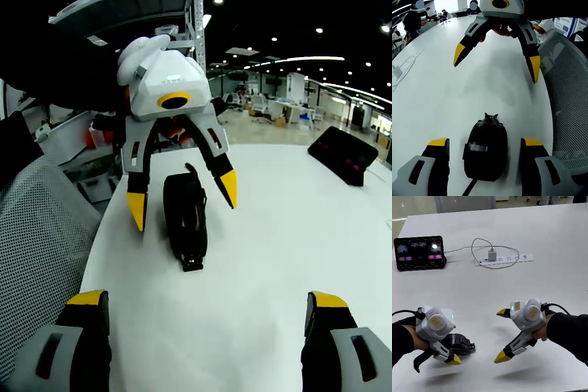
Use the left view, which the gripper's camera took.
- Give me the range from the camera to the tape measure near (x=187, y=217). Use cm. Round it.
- 19 centimetres
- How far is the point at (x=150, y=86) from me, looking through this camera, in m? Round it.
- 0.11 metres
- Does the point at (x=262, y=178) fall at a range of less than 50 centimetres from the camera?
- Yes
